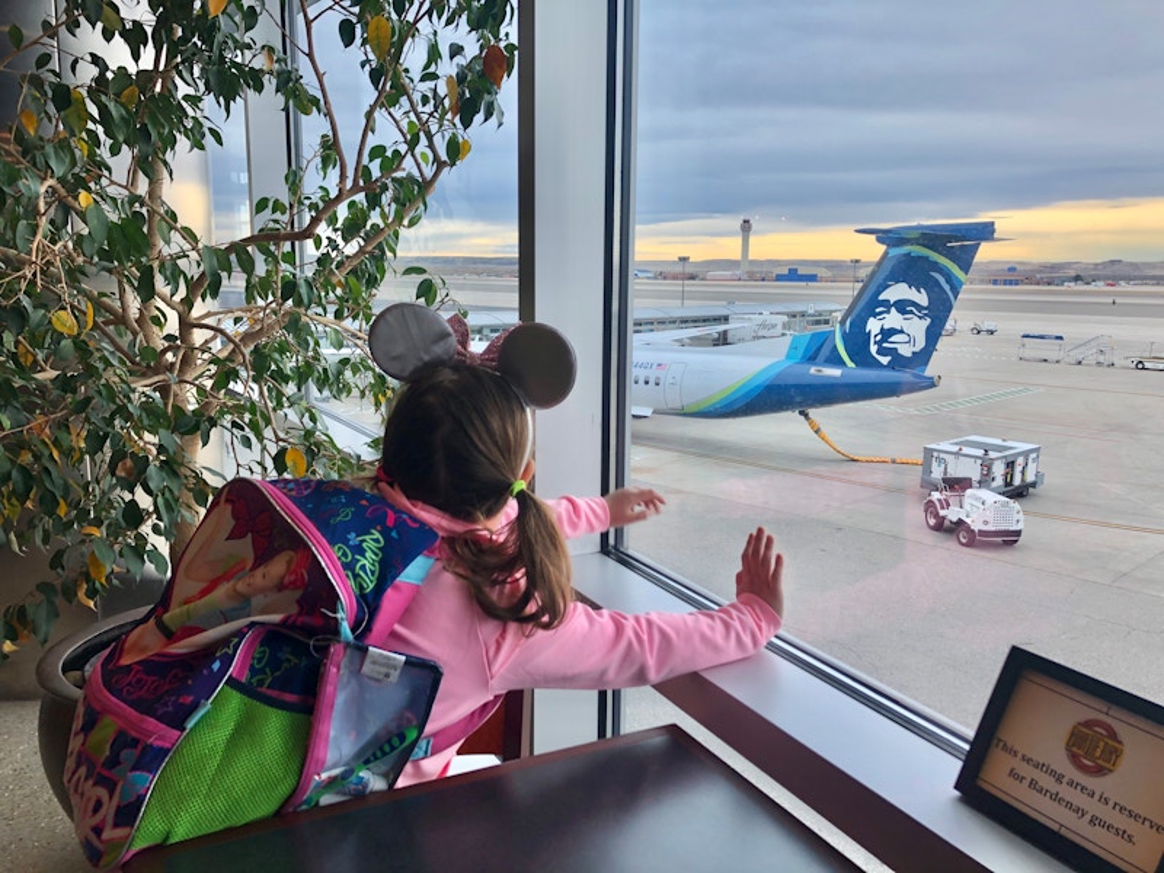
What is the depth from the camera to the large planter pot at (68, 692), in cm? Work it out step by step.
Edges: (148, 606), (69, 818)
True size across the view ≈ 42.0 cm
Size in the image = sqrt((148 - 69)^2 + (818 - 606)^2) = 226 px
Focal length ≈ 880 px
Depth = focal length * true size / size in the image = 880 * 42.0 / 226 = 163.5 cm
